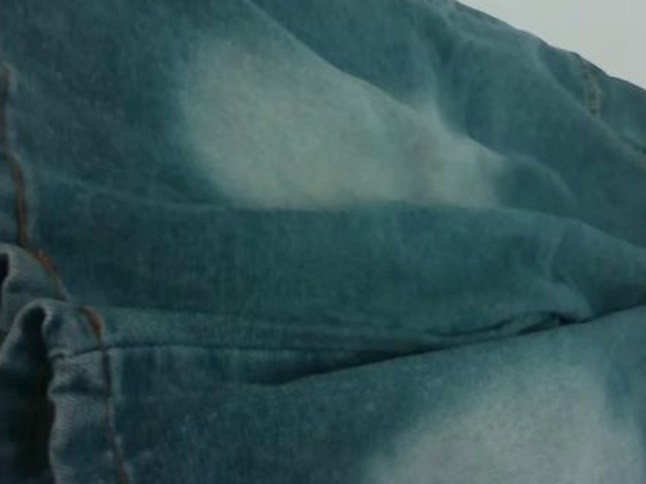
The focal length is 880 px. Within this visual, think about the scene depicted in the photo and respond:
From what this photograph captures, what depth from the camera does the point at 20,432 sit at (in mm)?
206

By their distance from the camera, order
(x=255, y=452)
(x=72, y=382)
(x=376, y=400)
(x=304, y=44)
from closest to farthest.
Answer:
(x=72, y=382)
(x=255, y=452)
(x=376, y=400)
(x=304, y=44)

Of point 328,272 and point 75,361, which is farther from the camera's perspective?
point 328,272

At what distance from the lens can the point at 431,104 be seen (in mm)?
404

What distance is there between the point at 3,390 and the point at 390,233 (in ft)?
0.503

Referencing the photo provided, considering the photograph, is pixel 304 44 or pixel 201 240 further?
pixel 304 44

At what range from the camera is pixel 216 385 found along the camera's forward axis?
0.782ft

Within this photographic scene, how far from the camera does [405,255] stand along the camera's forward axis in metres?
0.320

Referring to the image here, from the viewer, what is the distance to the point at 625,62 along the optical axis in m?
0.639

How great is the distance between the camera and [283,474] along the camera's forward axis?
0.242 meters

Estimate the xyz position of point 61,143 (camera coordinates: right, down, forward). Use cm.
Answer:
(-7.5, -2.8, 25.2)

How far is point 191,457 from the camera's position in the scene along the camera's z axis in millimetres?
223

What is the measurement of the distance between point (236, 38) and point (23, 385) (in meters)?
0.167

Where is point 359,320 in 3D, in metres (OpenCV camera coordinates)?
(0.012, 0.026, 0.295)

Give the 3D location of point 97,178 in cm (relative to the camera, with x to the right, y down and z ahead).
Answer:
(-6.6, -1.9, 25.6)

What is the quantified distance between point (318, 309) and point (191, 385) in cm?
6.6

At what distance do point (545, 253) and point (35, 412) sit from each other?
0.241 meters

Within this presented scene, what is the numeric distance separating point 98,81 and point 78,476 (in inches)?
4.90

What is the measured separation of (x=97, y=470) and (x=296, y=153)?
15.4 cm

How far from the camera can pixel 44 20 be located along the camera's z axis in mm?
264

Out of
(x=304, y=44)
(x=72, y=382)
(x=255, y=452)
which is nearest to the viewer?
(x=72, y=382)

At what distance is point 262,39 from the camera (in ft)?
1.108

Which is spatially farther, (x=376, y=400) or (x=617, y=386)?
(x=617, y=386)
